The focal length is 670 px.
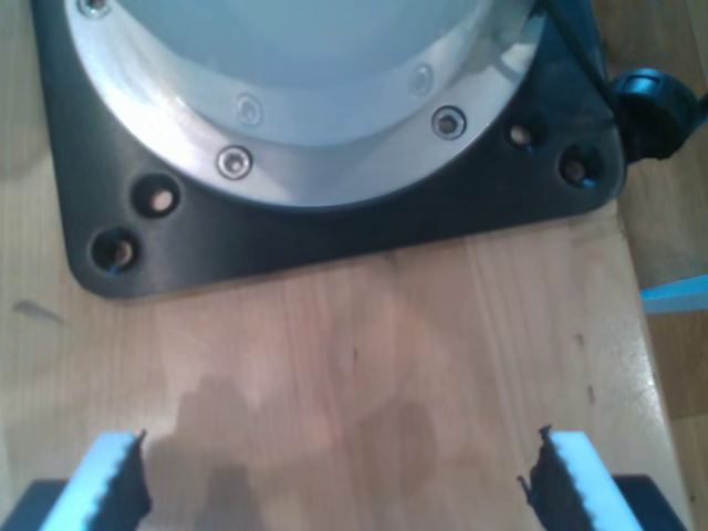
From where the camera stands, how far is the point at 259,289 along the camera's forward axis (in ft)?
0.590

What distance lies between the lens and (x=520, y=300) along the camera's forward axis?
18.1cm

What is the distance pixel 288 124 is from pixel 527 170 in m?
0.079

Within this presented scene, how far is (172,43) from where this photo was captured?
0.105 metres

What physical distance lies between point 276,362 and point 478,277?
0.059 m

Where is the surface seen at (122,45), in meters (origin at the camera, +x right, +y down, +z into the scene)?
(-0.056, -0.054, 0.164)

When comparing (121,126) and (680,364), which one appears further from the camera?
(680,364)

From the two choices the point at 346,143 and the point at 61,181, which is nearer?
the point at 346,143

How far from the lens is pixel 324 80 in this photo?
10.5 centimetres

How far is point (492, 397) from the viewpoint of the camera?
179 millimetres

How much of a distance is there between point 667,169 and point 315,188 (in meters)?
0.991

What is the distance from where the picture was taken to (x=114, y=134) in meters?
0.177

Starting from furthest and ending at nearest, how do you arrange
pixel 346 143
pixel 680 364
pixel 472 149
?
1. pixel 680 364
2. pixel 472 149
3. pixel 346 143

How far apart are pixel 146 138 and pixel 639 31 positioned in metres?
1.105

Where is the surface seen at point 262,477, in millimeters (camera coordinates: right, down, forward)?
(-24, 54, 176)

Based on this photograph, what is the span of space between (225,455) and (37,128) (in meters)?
0.100

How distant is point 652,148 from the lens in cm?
18.7

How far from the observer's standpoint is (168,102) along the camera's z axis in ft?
0.531

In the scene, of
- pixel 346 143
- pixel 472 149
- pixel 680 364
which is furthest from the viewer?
pixel 680 364

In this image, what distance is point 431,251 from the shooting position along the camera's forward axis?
0.182 meters

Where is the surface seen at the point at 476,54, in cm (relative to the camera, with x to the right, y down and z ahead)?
(2.1, -3.7, 11.6)

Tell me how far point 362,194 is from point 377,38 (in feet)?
0.223

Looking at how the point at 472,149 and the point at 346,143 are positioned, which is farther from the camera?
the point at 472,149
